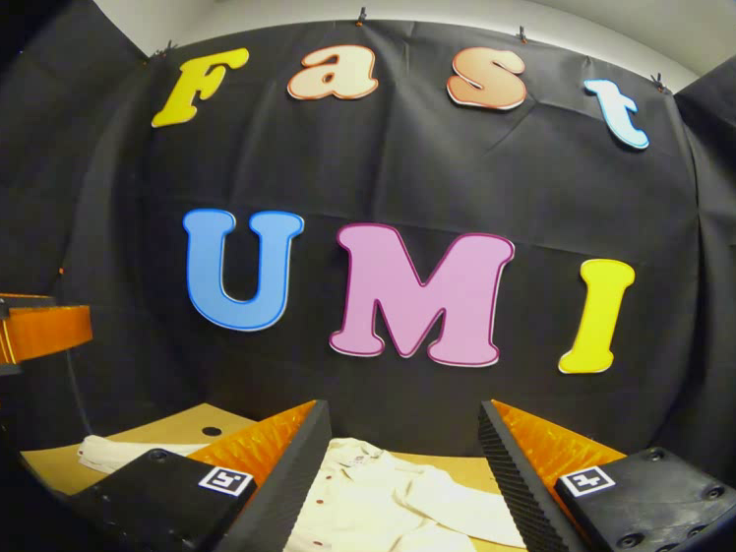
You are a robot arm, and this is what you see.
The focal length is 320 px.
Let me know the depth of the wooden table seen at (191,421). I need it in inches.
26.0 inches
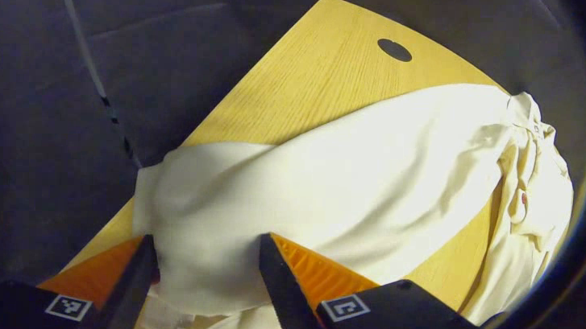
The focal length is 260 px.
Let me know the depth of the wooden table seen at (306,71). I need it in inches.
10.0 inches
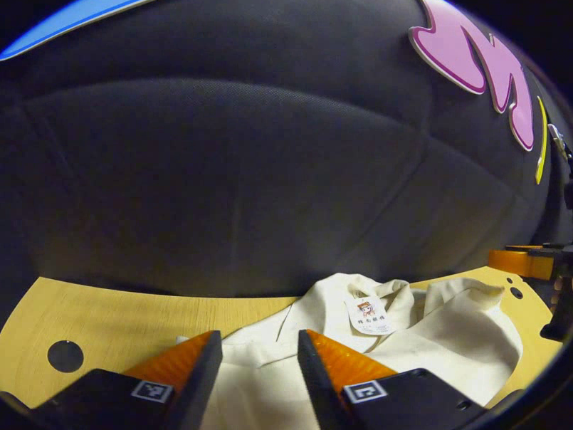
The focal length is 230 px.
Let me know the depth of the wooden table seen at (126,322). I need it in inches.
7.4 inches
